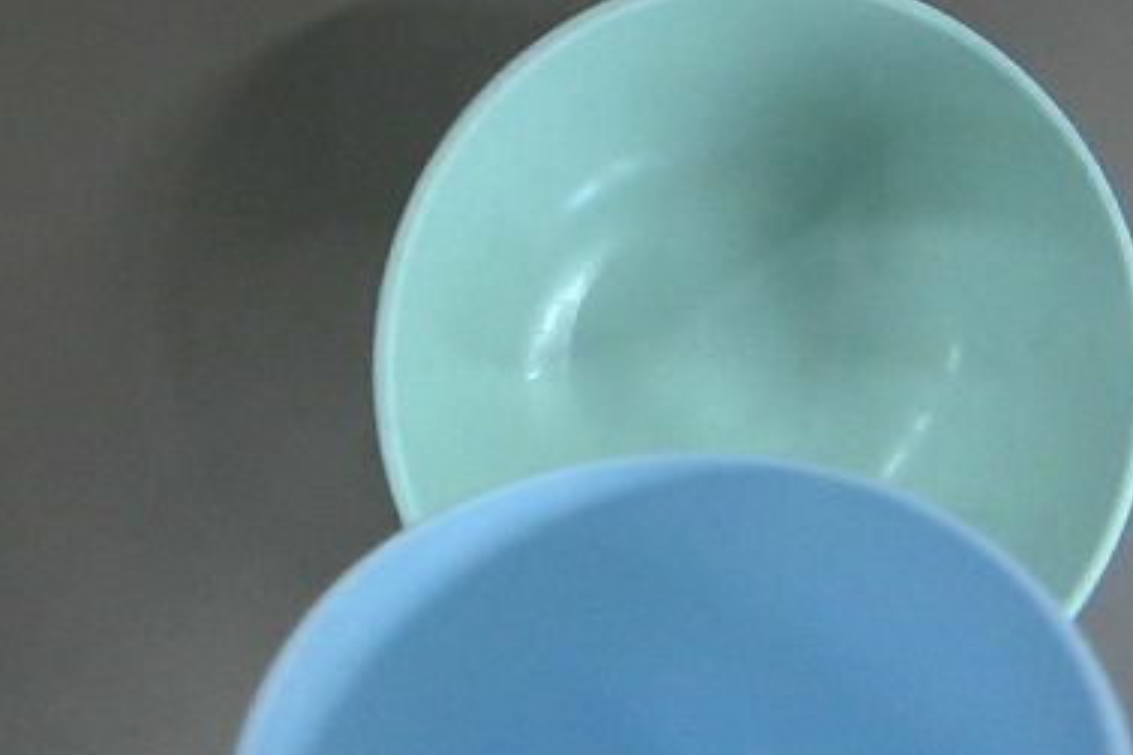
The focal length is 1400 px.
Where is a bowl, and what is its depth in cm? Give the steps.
Pixel: (773, 654)
Edge pixels: (262, 682), (1107, 682)
Apparent span = 1107 - 262 = 845 px
Actual span: about 9.5 cm
Distance = focal length * actual span / apparent span = 1400 * 9.5 / 845 = 15.7 cm
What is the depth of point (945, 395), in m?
0.278
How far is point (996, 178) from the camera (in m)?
0.265
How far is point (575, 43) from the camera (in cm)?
25.3
